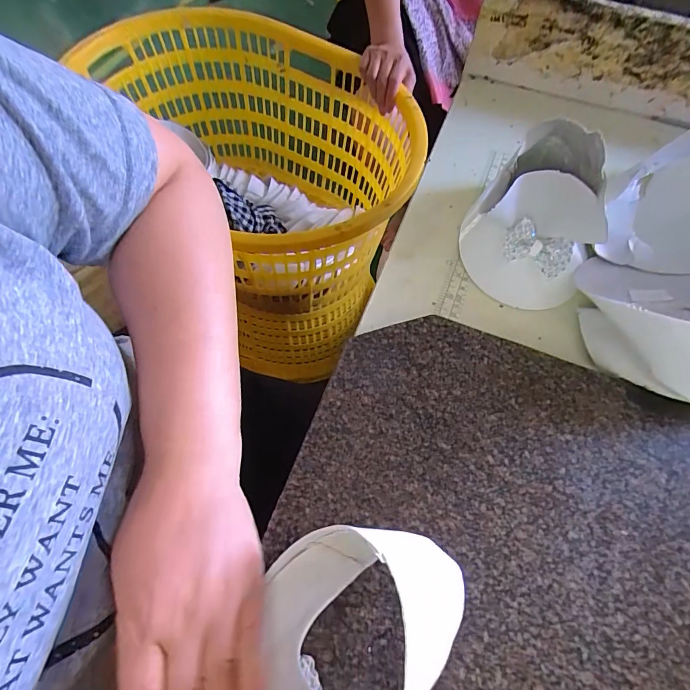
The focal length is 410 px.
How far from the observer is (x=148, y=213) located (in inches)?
10.32

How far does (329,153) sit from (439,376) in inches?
30.92

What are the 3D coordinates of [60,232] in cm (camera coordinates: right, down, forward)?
(-15.5, -6.1, 22.5)

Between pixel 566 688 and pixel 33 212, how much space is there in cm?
37.7

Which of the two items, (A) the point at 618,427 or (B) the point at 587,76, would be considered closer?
(A) the point at 618,427

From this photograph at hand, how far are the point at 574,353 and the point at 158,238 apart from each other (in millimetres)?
326

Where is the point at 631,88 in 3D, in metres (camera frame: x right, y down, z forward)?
(0.327, -0.293, 0.472)

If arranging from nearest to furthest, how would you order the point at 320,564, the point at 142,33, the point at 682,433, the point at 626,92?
the point at 320,564, the point at 682,433, the point at 626,92, the point at 142,33

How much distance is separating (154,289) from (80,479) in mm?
119

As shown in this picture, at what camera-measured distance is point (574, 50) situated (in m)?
0.47

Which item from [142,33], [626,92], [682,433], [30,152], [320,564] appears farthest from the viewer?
[142,33]

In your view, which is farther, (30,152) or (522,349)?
(522,349)

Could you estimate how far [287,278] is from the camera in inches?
27.27

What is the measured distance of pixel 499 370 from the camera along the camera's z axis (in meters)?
0.31

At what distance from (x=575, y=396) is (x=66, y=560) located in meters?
0.33

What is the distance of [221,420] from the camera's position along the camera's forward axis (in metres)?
0.26

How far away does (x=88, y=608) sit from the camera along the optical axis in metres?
0.23

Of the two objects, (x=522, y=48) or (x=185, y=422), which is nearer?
(x=185, y=422)

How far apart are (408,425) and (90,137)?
0.841 ft

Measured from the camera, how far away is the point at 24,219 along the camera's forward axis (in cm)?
20.1

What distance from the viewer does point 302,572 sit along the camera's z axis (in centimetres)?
24.2

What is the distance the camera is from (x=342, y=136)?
89.6 centimetres

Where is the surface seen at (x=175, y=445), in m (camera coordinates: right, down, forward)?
(-0.100, 0.059, 0.243)
